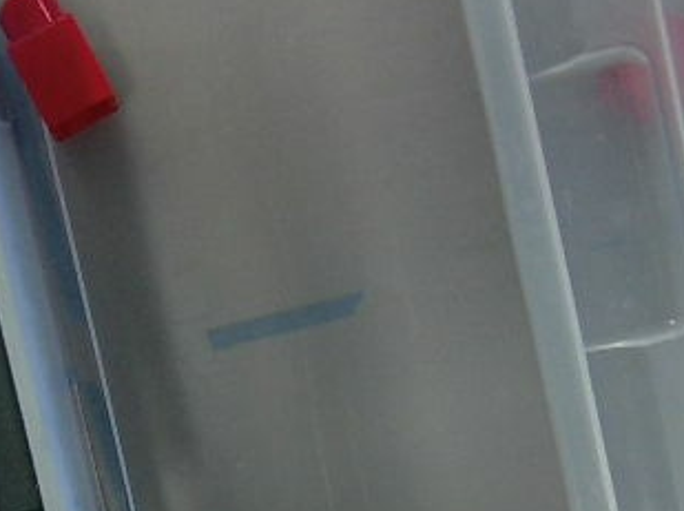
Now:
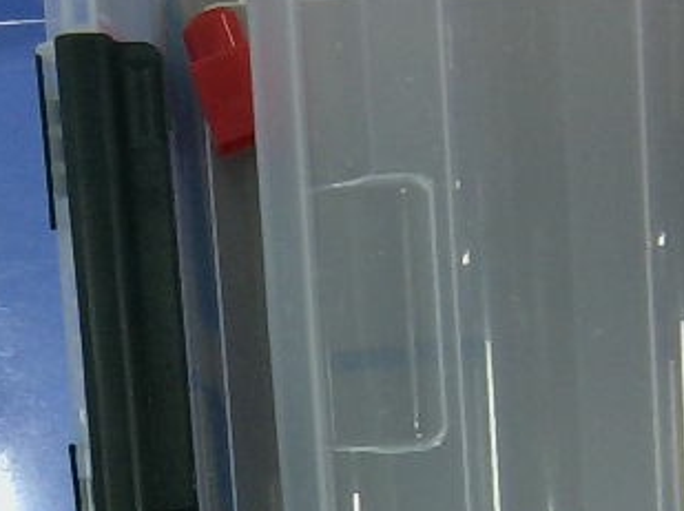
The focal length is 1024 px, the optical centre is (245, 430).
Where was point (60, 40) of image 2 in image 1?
out of view
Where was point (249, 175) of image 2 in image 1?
[93, 156]
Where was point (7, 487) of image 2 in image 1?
out of view
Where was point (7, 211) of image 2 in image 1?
out of view
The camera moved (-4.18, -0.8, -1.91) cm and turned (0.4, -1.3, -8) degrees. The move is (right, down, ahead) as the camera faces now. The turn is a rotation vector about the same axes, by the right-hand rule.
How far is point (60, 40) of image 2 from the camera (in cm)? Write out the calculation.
Same point in image 1: out of view, so can't triangulate
Depth ≈ 30.4 cm
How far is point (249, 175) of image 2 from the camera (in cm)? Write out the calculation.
Same point in image 1: (93, 156)
Lens distortion: small
With the camera's turn undone = (93, 156) rotated by (-0.4, 1.3, 8) degrees = (156, 148)
Disparity in x = 156 - 249 = -93 px
Pixels from centre = 156 - 245 = -89 px
Depth = (focal length · move right - pixels from centre · move ahead) / disparity = (1024 · (-4.18) - (-89) · (-1.91)) / (-93) = (-4280.32 - 169.99) / (-93) = -4450.31 / (-93) = 47.9 cm
